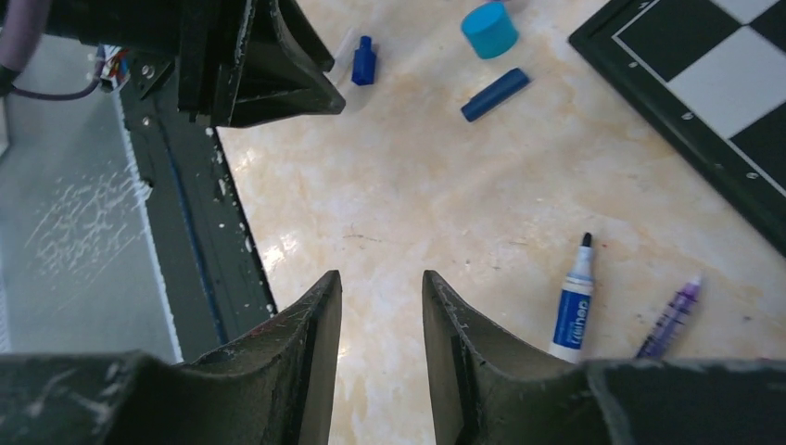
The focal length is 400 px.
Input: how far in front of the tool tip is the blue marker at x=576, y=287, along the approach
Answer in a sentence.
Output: For the fingertips to be even with the blue marker at x=576, y=287, the arm must advance 2.5 centimetres.
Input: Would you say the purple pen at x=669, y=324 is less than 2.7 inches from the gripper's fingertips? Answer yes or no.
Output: No
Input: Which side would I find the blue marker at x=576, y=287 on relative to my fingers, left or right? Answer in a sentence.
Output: To line up with the blue marker at x=576, y=287, the gripper must shift right.
